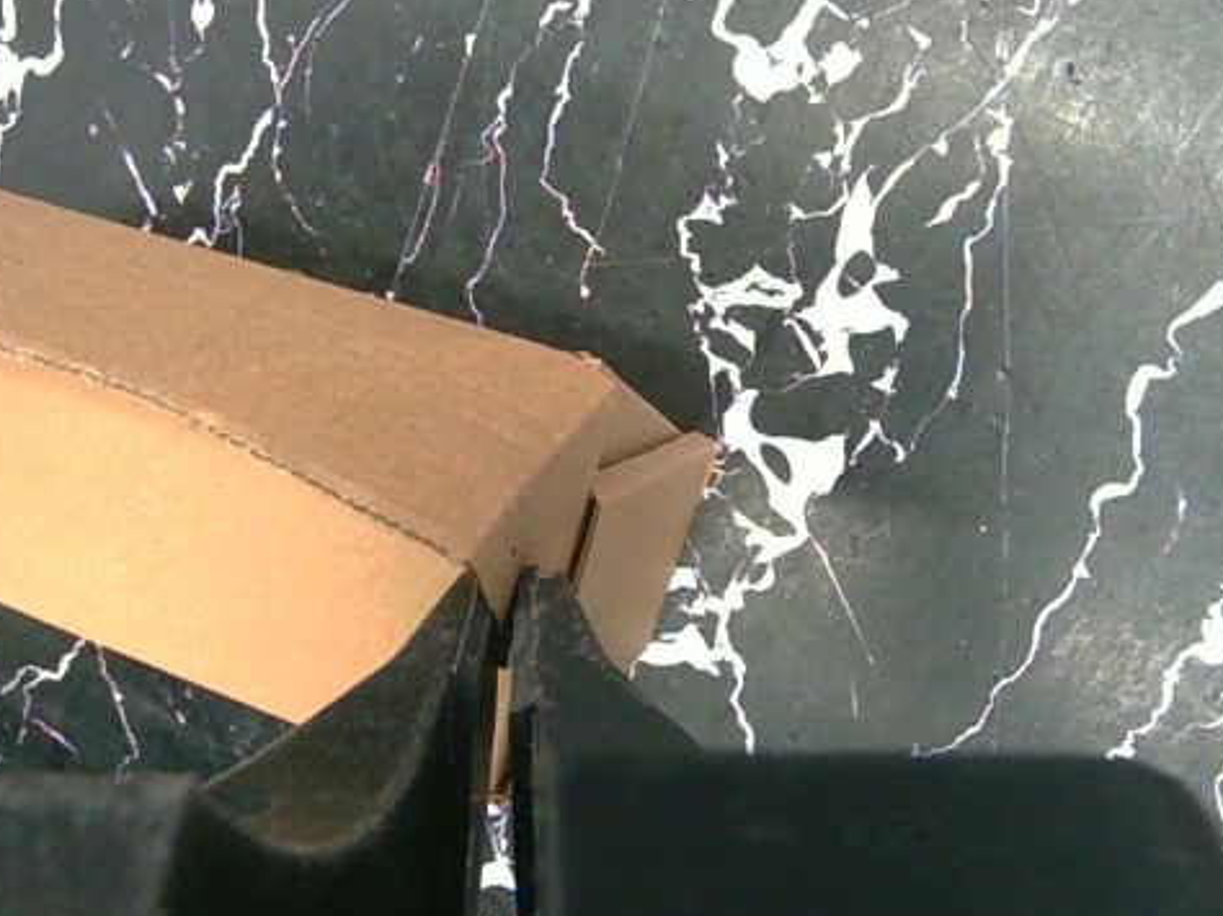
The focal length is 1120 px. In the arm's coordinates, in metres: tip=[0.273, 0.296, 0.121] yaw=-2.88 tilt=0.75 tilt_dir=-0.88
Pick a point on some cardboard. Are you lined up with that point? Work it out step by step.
Cardboard: pixel (192, 543)
Where the gripper would land if it went straight down: (693, 455)
Gap right in the picture ≈ -0.059 m
Gap up in the picture ≈ -0.001 m
Picture right, in the arm's axes = (cos(yaw), sin(yaw)) = (cos(-2.88), sin(-2.88)) = (-0.966, -0.259)
Picture up, in the arm's axes = (-sin(yaw), cos(yaw)) = (0.259, -0.966)
Move = gap right * picture right + gap up * picture up = -0.059 * (-0.966, -0.259) + (-0.001) * (0.259, -0.966) = (0.057, 0.016) m
Target = tip + move = (0.273, 0.296) + (0.057, 0.016) = (0.330, 0.312) m
Length of the move = sqrt(0.057^2 + 0.016^2) = 0.059 m
Lined up (within 0.02 m)? 0.059 >= 0.02, so no
